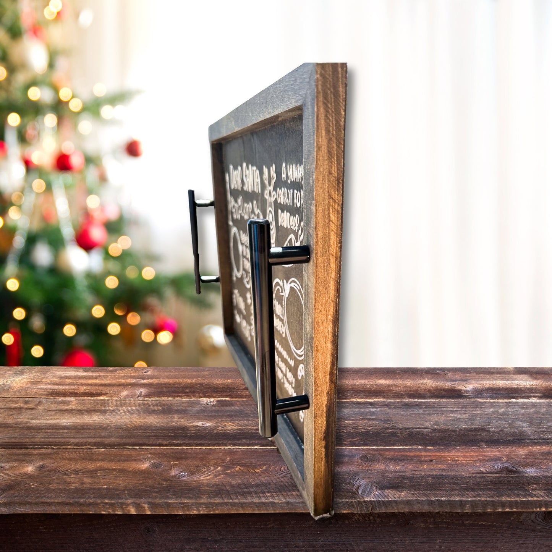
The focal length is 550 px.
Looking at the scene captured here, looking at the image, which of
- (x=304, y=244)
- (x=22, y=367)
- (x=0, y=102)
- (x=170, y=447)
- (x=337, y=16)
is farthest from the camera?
(x=337, y=16)

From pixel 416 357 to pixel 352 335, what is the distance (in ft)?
0.97

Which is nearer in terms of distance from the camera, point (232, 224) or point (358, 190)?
point (232, 224)

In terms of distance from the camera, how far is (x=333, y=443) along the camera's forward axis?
0.47 metres

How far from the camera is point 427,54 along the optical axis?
2.30 meters

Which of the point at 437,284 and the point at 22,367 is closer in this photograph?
the point at 22,367

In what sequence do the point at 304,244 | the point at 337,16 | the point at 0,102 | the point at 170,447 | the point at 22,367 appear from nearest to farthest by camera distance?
the point at 304,244 < the point at 170,447 < the point at 22,367 < the point at 0,102 < the point at 337,16

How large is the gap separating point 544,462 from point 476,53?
2101 millimetres

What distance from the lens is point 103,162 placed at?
2.24m

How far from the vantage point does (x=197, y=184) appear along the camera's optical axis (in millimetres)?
2438

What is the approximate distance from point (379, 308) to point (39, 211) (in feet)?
4.77

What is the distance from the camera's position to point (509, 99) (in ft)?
7.55

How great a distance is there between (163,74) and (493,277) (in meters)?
1.67

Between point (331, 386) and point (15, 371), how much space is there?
59cm

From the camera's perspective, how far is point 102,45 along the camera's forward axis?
7.73 feet

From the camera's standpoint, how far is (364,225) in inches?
94.0

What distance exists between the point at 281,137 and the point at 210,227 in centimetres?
195

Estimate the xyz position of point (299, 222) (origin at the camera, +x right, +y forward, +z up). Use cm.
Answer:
(2, 49, 5)

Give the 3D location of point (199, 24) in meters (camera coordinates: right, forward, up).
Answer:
(-0.32, 2.33, 1.07)

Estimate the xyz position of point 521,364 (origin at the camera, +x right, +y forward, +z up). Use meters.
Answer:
(1.10, 2.45, -0.39)

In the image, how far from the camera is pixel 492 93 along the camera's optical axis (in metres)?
2.30

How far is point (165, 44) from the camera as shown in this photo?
2.34m

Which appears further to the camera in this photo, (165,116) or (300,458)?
(165,116)
